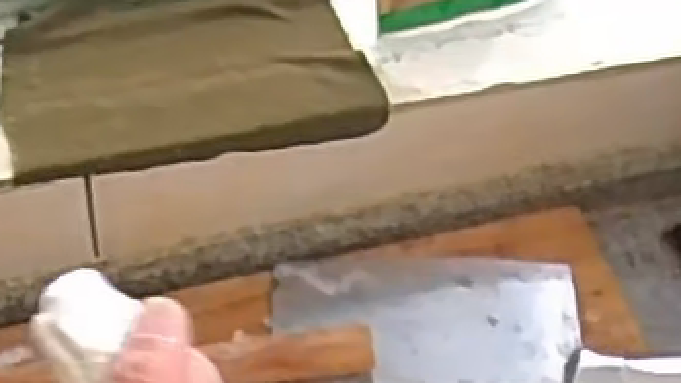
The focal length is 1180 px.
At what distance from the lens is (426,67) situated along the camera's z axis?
0.695 metres

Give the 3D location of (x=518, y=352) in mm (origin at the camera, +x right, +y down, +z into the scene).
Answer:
(104, 95, 728)

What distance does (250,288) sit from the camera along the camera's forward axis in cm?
74.3

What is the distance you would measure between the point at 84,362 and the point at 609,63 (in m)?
0.442

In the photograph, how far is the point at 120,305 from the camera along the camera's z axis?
366 millimetres

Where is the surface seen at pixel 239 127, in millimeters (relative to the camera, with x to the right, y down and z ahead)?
(-57, -36, 662)

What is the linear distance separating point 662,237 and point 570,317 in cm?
12.3

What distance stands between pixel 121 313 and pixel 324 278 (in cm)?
39.3

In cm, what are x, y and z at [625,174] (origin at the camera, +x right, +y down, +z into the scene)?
(18.7, -1.2, 81.5)

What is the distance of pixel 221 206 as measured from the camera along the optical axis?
73.0 centimetres

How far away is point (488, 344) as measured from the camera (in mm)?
731

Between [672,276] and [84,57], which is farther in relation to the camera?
[672,276]

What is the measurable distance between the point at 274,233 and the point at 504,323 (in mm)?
150

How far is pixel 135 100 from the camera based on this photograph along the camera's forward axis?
2.164ft

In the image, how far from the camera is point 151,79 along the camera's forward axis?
2.189ft

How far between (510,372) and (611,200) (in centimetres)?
16.4

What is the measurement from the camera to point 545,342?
2.403 ft

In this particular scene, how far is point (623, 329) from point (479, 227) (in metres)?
0.107

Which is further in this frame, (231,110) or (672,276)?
(672,276)

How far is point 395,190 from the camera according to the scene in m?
0.753
